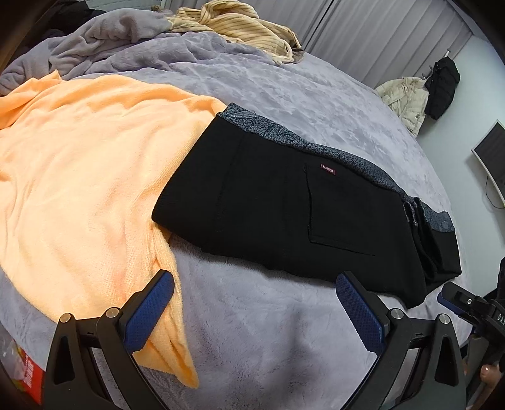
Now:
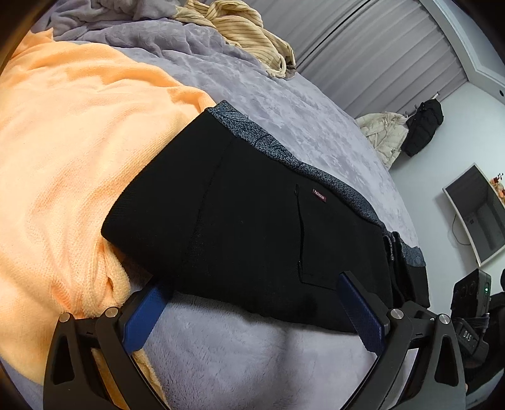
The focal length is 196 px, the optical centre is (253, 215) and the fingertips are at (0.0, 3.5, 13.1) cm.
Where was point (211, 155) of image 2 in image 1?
[226, 151]
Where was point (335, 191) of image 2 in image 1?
[344, 164]
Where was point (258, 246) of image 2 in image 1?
[270, 215]
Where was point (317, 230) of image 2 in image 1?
[326, 199]
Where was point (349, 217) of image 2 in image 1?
[363, 186]
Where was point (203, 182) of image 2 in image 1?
[222, 173]
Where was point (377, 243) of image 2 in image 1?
[397, 209]
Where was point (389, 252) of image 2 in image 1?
[411, 217]
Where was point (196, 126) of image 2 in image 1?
[211, 130]
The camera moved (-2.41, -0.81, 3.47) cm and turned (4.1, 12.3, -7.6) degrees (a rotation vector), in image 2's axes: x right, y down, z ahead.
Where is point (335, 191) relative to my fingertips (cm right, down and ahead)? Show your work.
Match in image 1: (344, 164)
Lens distortion: too large to triangulate
Depth by eye ≈ 22.9 cm
Right of the camera ≈ 10.2 cm
Down from the camera ≈ -3.0 cm
From the fingertips = (right, down, depth) − fingertips = (10.2, -3.0, 22.9) − (0.0, 3.5, 13.1) = (10.2, -6.5, 9.8) cm
Between the fingers? no
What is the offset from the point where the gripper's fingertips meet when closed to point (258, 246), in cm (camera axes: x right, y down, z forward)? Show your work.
Match in image 1: (270, 215)
Lens distortion: small
With the camera's turn undone = (270, 215) rotated by (-4.1, -12.3, 7.6) degrees = (227, 229)
Parallax in x = 227 − 258 = -31 px
Pixels from centre = 227 − 253 = -26 px
Depth = (focal length × move right − pixels from centre × move ahead) / parallax = (196 × (-2.41) − (-26) × 3.47) / (-31) = (-472.36 − (-90.22)) / (-31) = -382.14 / (-31) = 12.3 cm
Right of the camera = (x − centre x) × depth / focal length = (258 − 253) × 12.3 / 196 = 0.3 cm
Down from the camera = (y − centre y) × depth / focal length = (246 − 215) × 12.3 / 196 = 1.9 cm
From the fingertips = (right, down, depth) − fingertips = (0.3, 1.9, 12.3) − (0.0, 3.5, 13.1) = (0.3, -1.6, -0.8) cm
Between the fingers? maybe
